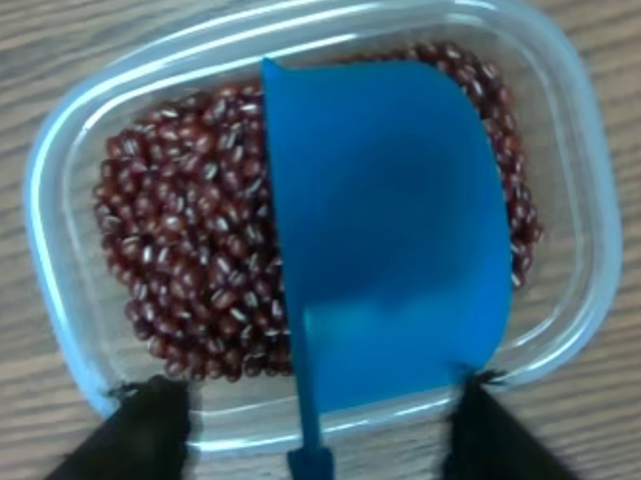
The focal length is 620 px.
the bowl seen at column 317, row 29 up/down from approach axis (gripper frame) - 3.8 centimetres up
Vertical gripper aim correction toward the scoop (wrist cam) - Up
fingertip plane to the bowl - 9.8 centimetres
left or right from the fingertips to the scoop - Right
